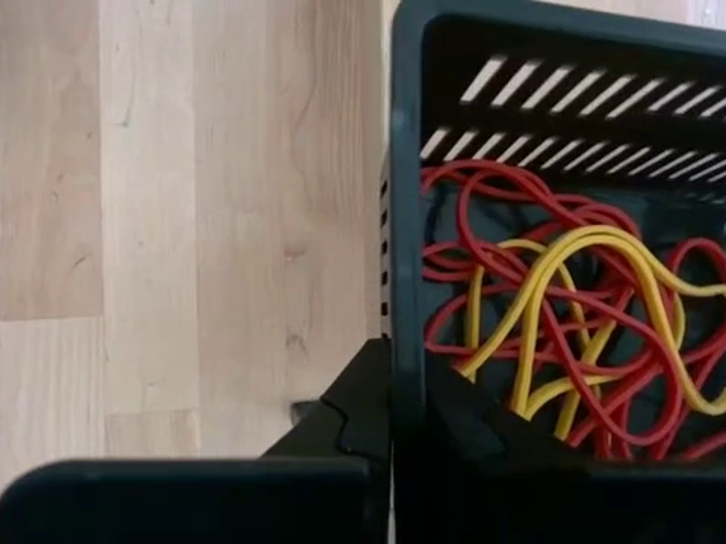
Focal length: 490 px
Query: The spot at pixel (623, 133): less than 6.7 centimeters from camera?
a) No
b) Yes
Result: a
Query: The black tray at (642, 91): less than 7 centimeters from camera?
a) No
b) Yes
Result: a
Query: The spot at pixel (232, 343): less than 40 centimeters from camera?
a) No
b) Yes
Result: b
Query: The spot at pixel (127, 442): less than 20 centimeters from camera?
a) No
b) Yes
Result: a
